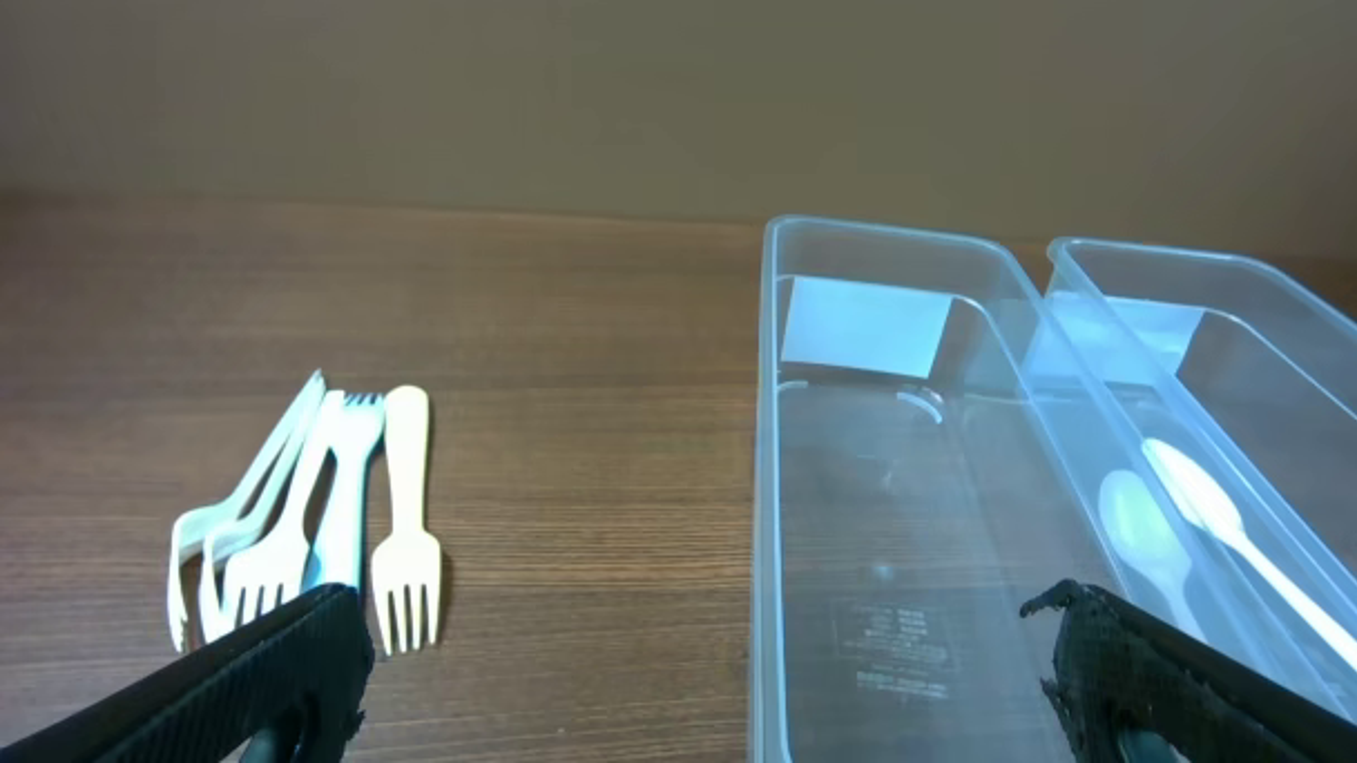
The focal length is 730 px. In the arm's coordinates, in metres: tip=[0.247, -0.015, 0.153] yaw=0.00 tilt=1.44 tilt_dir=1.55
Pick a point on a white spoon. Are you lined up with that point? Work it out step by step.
White spoon: at (1148, 547)
Spot straight below the gripper: below the image
Error right in the image: about 0.191 m
Error up in the image: about 0.140 m
Image right, in the arm's axes = (cos(yaw), sin(yaw)) = (cos(0.00), sin(0.00)) = (1.000, 0.000)
Image up, in the arm's axes = (-sin(yaw), cos(yaw)) = (0.000, 1.000)
Move = error right * image right + error up * image up = 0.191 * (1.000, 0.000) + 0.140 * (0.000, 1.000) = (0.191, 0.140) m
Target = tip + move = (0.247, -0.015) + (0.191, 0.140) = (0.438, 0.125) m
Distance to move = sqrt(0.191^2 + 0.140^2) = 0.237 m
Lined up (within 0.02 m)? 0.237 >= 0.02, so no
